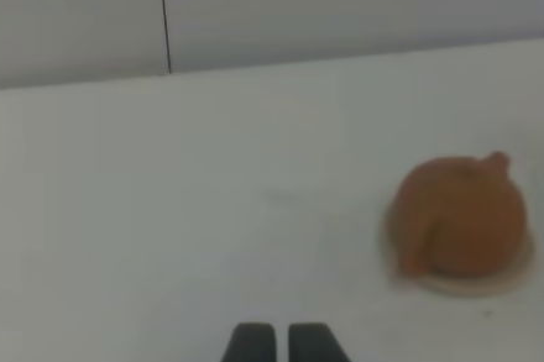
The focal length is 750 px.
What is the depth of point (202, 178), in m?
0.60
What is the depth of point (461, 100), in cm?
68.6
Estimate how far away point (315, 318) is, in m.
0.49
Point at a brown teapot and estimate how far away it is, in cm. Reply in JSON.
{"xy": [455, 221], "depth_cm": 50.5}
